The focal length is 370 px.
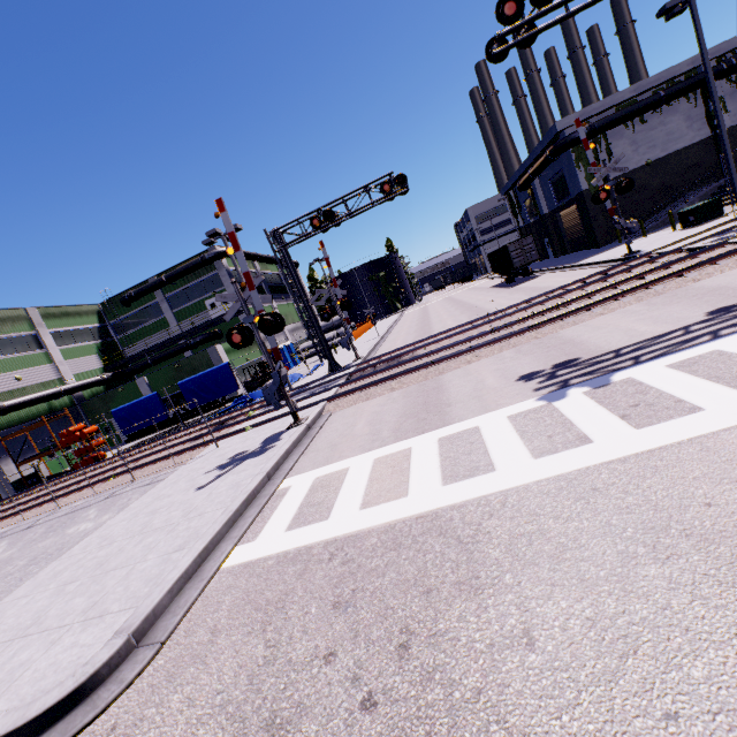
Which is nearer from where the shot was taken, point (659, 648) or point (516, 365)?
point (659, 648)

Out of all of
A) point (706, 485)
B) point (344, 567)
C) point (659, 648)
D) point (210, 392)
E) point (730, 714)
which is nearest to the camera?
point (730, 714)

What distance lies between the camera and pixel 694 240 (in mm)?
16188

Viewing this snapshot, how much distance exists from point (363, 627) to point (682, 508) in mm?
3334

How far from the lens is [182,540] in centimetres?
694

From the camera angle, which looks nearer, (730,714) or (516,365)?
(730,714)

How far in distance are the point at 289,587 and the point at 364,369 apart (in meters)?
14.1

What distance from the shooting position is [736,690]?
2.20 meters

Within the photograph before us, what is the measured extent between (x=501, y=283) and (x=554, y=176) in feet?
36.0

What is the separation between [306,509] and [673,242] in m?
20.5

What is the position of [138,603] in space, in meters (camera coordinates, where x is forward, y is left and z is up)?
(5.36, 3.34, -3.42)

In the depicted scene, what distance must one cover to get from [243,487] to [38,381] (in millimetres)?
36571

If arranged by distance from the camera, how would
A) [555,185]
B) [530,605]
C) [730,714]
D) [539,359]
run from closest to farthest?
[730,714]
[530,605]
[539,359]
[555,185]

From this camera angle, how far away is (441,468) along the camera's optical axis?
621cm

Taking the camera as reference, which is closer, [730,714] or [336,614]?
[730,714]

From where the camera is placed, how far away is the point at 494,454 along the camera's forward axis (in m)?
5.95

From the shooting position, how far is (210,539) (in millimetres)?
6492

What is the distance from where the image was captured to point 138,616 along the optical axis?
4988 mm

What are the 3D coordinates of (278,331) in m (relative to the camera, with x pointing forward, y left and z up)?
(11.73, 2.88, 1.19)

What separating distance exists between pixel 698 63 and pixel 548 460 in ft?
128

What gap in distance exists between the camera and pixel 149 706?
3836 mm

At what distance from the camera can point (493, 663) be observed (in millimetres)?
2885

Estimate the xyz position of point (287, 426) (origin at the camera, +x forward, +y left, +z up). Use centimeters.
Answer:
(1284, 283, -203)
